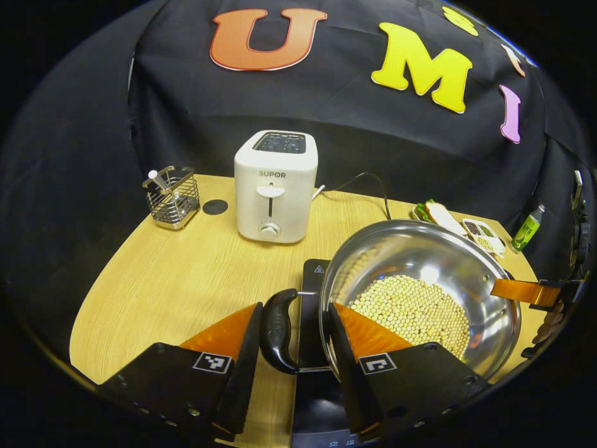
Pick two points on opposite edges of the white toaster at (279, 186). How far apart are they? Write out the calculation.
Actual size ≈ 10.6 cm
Endpoints: (235, 181), (313, 190)
Apparent size = √((313 − 235)² + (190 − 181)²) = 79 px
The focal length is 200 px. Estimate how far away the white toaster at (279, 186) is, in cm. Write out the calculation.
Distance = focal length × actual size ÷ apparent size = 200 × 10.6 ÷ 79 = 26.8 cm
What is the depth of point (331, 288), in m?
0.15
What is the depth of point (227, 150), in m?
0.49
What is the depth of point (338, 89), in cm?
41.1
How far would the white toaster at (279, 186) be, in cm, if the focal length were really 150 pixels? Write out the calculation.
Distance = focal length × actual size ÷ apparent size = 150 × 10.6 ÷ 79 = 20.1 cm
